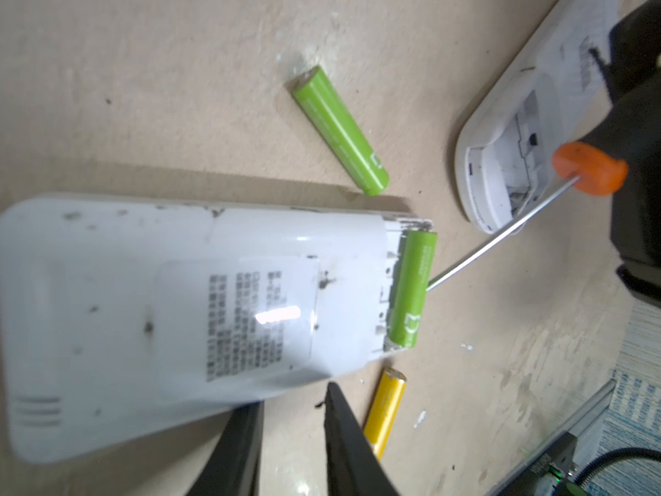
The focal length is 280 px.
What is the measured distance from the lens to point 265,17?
0.072 meters

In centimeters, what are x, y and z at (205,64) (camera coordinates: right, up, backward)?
(-3.2, 4.4, -6.5)

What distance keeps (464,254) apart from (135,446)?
0.528 feet

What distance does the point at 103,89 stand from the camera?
0.054 meters

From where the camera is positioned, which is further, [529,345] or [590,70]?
[529,345]

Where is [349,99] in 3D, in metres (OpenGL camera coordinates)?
(0.006, 0.047, -0.094)

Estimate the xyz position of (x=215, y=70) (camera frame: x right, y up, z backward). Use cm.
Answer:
(-3.0, 4.3, -6.7)

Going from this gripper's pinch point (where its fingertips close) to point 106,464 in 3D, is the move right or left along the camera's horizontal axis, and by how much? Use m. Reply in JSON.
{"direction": "left", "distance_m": 0.048}

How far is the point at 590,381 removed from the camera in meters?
0.417

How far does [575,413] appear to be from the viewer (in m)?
0.399

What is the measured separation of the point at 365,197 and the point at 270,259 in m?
0.053

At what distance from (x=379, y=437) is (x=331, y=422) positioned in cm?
6.7

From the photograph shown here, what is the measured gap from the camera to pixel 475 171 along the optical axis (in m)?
0.126

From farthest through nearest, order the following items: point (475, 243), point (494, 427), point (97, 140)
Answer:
1. point (494, 427)
2. point (475, 243)
3. point (97, 140)

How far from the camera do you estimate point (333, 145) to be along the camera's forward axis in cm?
8.8

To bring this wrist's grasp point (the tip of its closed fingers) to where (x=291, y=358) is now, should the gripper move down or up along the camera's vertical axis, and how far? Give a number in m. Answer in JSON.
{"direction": "up", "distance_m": 0.020}

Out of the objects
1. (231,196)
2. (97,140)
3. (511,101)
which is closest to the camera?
(97,140)

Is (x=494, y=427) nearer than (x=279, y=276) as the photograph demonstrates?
No

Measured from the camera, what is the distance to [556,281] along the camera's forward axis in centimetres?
25.8

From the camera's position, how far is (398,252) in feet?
0.317

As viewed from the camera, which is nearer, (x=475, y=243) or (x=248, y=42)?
(x=248, y=42)

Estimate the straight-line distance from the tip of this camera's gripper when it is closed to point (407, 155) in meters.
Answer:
0.097

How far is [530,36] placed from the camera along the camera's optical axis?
0.511 ft

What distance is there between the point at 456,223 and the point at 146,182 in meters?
0.138

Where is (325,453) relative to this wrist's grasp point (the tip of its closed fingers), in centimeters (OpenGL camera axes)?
(1.1, -3.6, -3.1)

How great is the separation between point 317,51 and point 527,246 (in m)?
0.193

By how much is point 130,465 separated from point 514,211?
0.176 meters
